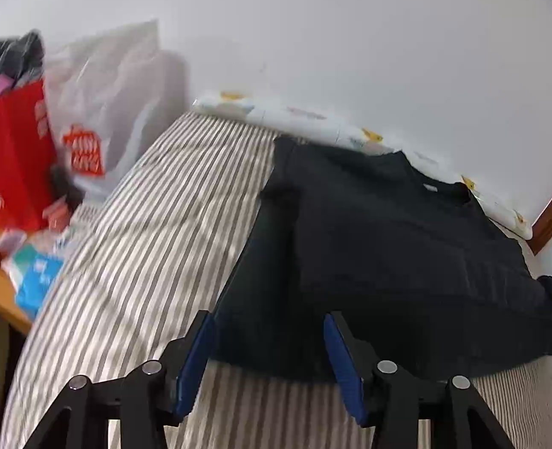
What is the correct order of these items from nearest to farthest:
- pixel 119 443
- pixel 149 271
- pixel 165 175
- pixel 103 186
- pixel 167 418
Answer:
pixel 167 418 < pixel 119 443 < pixel 149 271 < pixel 165 175 < pixel 103 186

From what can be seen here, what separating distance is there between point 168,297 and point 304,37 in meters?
0.42

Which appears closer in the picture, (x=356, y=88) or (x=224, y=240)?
(x=224, y=240)

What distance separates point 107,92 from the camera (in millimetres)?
293

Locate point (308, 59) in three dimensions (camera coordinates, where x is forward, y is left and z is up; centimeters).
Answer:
(37.3, -5.5, 27.4)

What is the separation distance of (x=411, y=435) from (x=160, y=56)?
48.5 cm

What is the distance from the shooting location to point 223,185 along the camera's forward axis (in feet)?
0.92

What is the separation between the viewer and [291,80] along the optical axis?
15.66 inches

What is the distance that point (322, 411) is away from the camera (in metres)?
0.14

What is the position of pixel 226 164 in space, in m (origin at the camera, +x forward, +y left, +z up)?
(0.310, 0.060, 0.074)

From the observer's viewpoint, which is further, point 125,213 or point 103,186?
point 103,186

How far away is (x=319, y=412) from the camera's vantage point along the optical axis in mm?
138

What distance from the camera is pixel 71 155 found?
345 mm

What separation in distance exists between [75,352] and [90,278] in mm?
62

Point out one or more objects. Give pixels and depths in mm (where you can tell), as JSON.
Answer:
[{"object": "red bag", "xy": [5, 158]}, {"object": "striped bed cover", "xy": [154, 226], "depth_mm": 217}, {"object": "patterned white roll", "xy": [316, 120], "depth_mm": 402}, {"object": "small black shirt", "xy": [393, 252]}, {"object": "white plastic bag", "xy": [111, 98], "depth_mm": 302}]

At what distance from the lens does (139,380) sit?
0.06 m

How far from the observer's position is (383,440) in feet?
0.14

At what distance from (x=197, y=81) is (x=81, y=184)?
280mm
